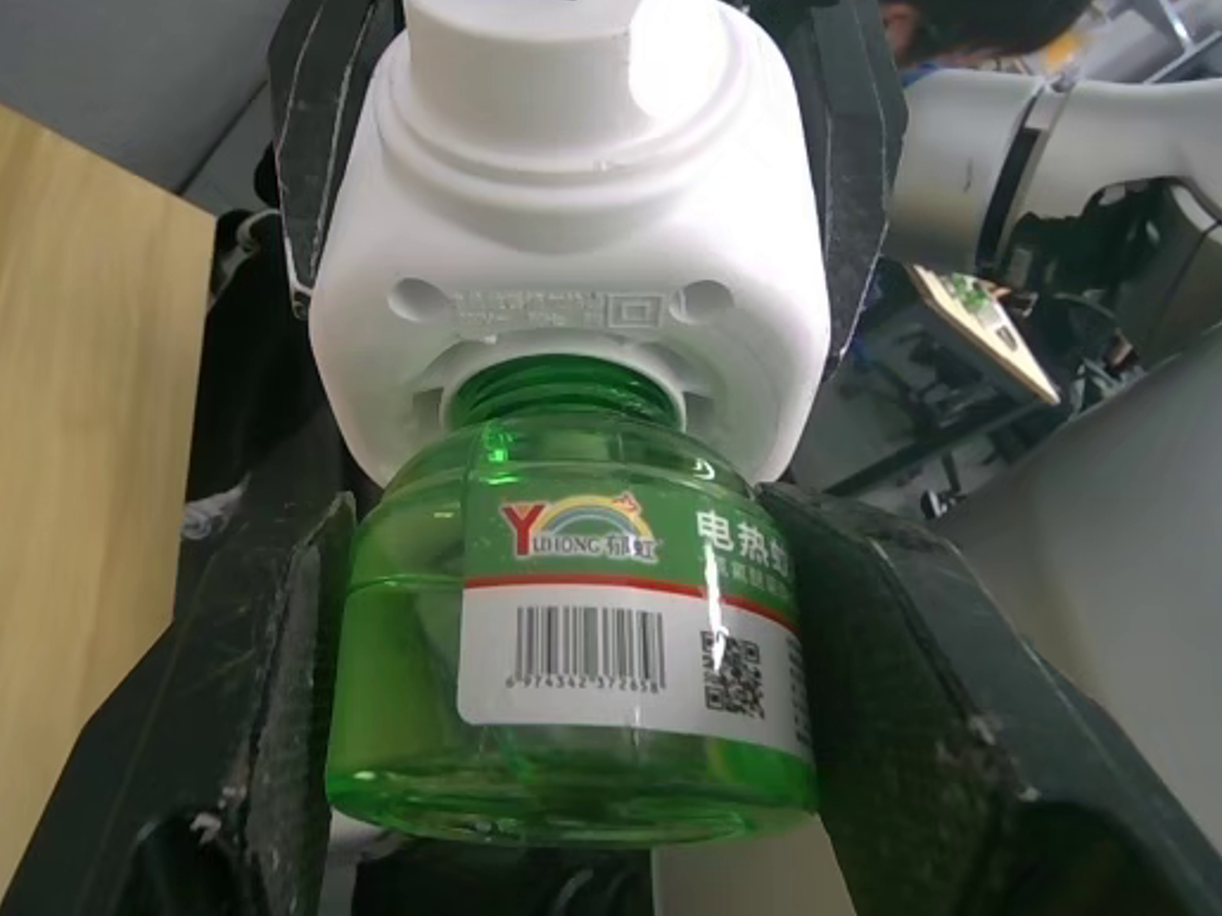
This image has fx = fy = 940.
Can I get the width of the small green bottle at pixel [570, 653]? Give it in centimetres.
Edge to edge, the small green bottle at pixel [570, 653] spans 3.7 cm.
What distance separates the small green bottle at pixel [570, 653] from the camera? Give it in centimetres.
From where the picture was taken, the small green bottle at pixel [570, 653] is about 6.8 cm away.
